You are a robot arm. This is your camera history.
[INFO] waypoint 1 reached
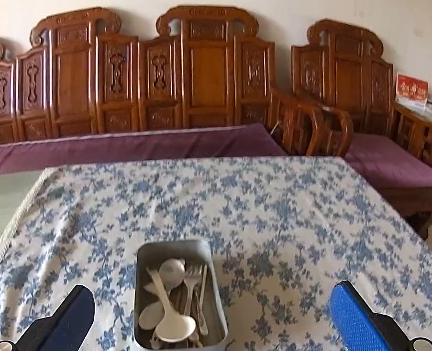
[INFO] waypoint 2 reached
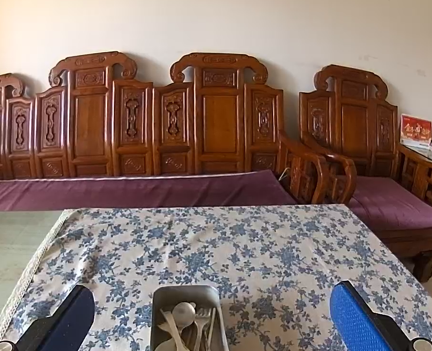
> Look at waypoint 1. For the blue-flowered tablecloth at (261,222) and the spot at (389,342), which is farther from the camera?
The blue-flowered tablecloth at (261,222)
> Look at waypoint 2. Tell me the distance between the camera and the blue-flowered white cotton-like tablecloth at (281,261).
0.700 m
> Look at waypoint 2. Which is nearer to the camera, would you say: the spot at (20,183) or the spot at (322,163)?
The spot at (322,163)
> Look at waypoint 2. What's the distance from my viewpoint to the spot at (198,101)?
1.546 m
